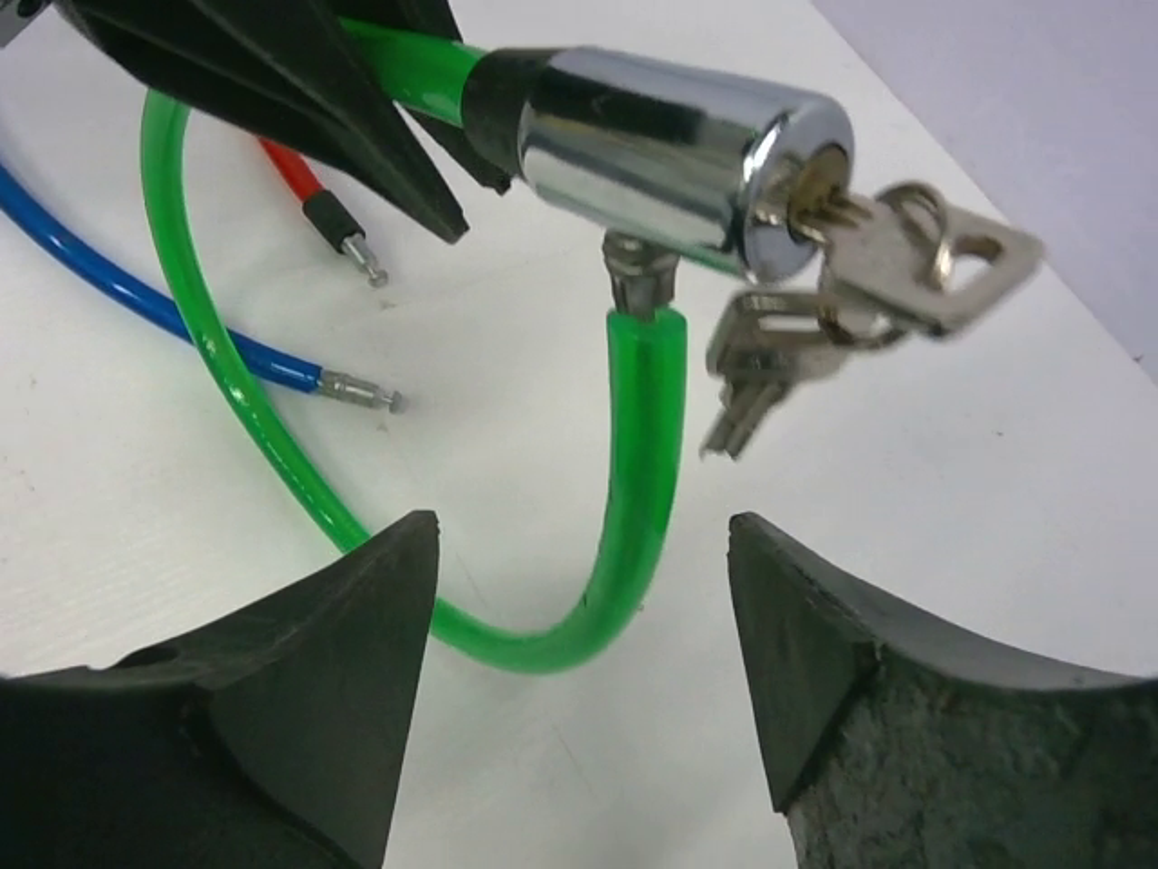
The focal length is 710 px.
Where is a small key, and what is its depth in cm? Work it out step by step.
Pixel: (862, 234)
Opposite edges: (818, 210), (1001, 297)
Size in pixels = sqrt((1001 - 818)^2 + (297 - 210)^2) = 203 px
True size ≈ 2.1 cm
Depth = focal length * true size / size in pixels = 710 * 2.1 / 203 = 7.3 cm
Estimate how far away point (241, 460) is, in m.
0.267
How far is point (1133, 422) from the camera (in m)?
0.436
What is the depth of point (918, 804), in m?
0.065
